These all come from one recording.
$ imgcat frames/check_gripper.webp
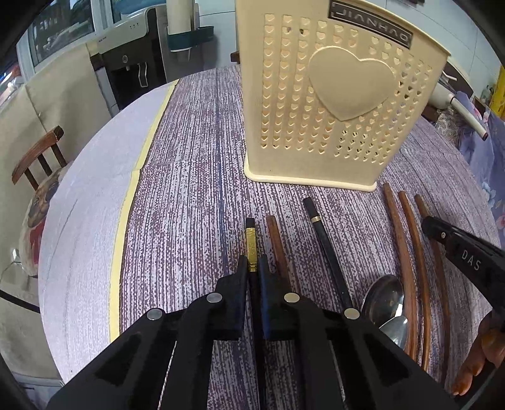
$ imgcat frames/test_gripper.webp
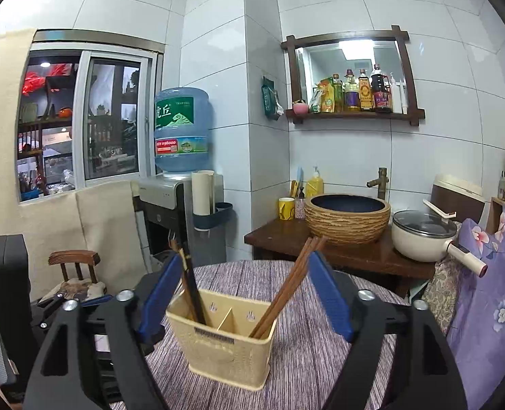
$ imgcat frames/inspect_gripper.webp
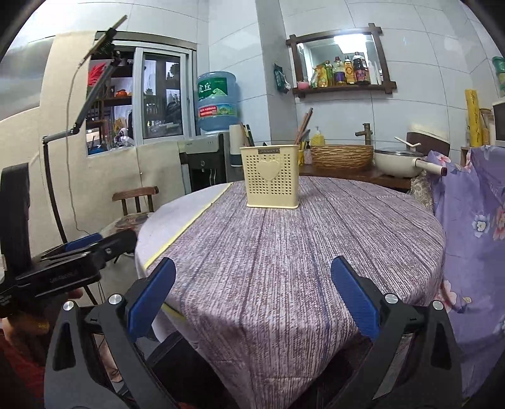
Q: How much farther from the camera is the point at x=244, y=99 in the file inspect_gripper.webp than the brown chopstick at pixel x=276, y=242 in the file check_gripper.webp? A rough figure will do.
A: 101cm
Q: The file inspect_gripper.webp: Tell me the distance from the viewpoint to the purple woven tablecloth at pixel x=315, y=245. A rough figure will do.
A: 30cm
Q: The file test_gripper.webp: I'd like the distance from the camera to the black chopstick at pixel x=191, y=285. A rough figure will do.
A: 28cm
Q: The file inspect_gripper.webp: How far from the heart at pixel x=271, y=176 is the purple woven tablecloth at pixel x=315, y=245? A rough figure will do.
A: 22cm
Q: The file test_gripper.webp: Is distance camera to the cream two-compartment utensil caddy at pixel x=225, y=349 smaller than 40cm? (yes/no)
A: yes
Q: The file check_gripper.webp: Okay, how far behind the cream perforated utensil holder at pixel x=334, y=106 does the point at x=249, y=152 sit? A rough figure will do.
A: 5cm
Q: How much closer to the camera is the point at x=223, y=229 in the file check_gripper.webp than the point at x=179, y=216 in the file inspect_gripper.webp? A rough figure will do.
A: 33cm
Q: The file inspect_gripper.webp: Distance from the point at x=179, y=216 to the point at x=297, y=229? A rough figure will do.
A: 30cm
